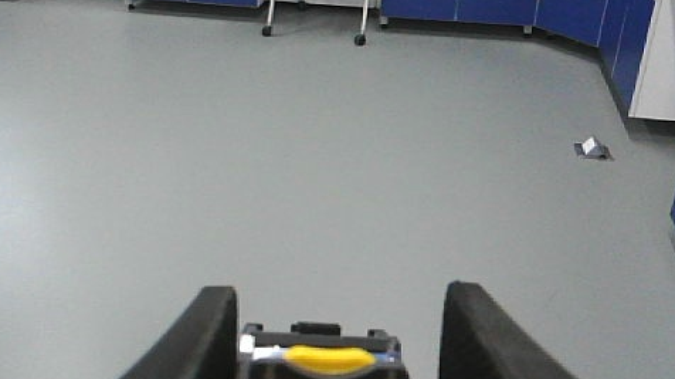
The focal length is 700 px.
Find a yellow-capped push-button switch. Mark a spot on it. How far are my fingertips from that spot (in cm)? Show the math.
Where the fingertips would meet: at (340, 337), depth ≈ 12.0 cm
Yellow-capped push-button switch: at (322, 361), depth ≈ 10.7 cm
Forward = object depth − fingertip depth = 10.7 − 12.0 = -1.3 cm
Right of the fingertips ≈ -0.3 cm
Down from the fingertips ≈ 0.0 cm
Straight-line distance = √(forward² + right² + down²) = √((-1.3)² + (-0.3)² + 0.0²) = 1.3 cm
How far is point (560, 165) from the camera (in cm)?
240.7
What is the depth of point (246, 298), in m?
1.74
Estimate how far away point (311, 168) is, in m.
2.34
